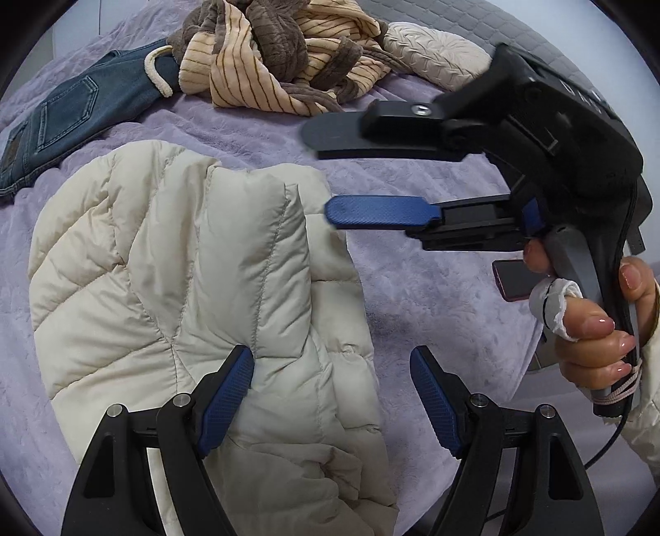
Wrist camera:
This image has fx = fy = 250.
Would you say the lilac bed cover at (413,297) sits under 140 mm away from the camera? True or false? false
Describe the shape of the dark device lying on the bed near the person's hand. Flat rectangle with rounded corners
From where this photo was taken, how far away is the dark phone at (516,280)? 355 mm
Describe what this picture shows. A cream quilted garment lies on a purple bed cover with jeans and striped fabric behind it, while a hand holds a black gripper with blue pads on the right and another pair of gripper jaws reaches in from the bottom.
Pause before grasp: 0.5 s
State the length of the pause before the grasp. The pause before the grasp is 0.5 s.
